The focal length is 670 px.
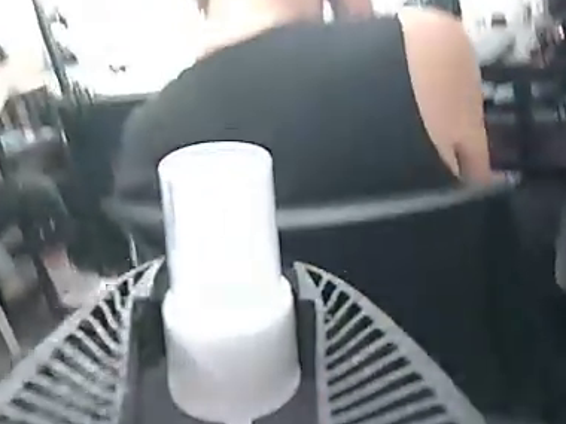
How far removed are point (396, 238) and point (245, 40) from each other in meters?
0.250

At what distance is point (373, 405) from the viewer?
3.67 inches

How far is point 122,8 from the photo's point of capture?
2.949 meters

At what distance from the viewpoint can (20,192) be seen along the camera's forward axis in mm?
2139

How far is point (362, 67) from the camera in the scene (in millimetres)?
651

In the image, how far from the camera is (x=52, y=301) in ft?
7.152

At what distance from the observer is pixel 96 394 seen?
0.307ft

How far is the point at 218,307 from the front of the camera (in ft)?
0.391

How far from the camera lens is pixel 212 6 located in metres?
0.748

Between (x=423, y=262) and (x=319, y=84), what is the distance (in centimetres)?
19.9

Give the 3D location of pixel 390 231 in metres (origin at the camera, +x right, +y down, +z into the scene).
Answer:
(0.101, 0.018, 0.638)

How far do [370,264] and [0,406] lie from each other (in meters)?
0.572

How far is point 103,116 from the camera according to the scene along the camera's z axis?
2.088 metres

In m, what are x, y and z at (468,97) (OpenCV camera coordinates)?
(0.186, -0.115, 0.677)

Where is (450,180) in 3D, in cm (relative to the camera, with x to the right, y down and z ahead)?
(16.8, -3.2, 68.5)
